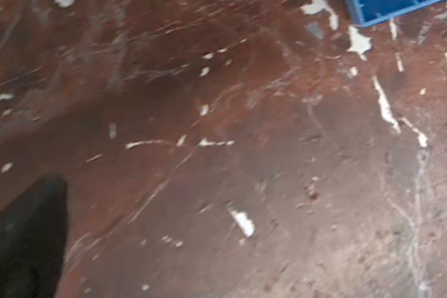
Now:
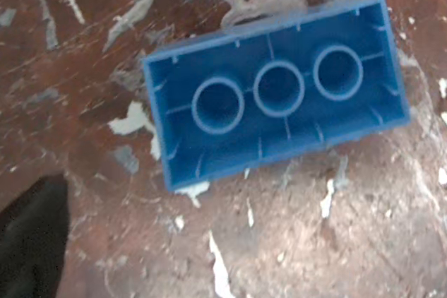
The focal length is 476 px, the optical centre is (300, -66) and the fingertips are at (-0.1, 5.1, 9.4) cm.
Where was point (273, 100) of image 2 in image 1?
out of view
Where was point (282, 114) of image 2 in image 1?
out of view
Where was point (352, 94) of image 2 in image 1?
out of view
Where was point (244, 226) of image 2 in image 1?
[396, 71]
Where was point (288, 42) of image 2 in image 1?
out of view
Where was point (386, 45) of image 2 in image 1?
out of view
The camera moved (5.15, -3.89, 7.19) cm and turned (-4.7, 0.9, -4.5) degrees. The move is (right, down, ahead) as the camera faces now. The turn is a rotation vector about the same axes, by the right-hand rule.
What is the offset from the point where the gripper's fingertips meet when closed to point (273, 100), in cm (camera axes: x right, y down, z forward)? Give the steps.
Same point in image 1: out of view, so can't triangulate
Depth by eye ≈ 12.7 cm
Right of the camera ≈ -0.7 cm
Down from the camera ≈ 4.1 cm
Offset = (right, down, depth) − fingertips = (-0.7, 4.1, 12.7) − (-0.1, 5.1, 9.4) = (-0.6, -1.0, 3.3) cm
If I closed now, would that point be between the fingertips? no
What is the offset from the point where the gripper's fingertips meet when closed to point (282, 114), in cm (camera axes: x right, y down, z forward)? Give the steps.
Same point in image 1: out of view, so can't triangulate
Depth by eye ≈ 12.2 cm
Right of the camera ≈ -0.5 cm
Down from the camera ≈ 4.3 cm
Offset = (right, down, depth) − fingertips = (-0.5, 4.3, 12.2) − (-0.1, 5.1, 9.4) = (-0.4, -0.8, 2.8) cm
If I closed now, would that point be between the fingertips? no
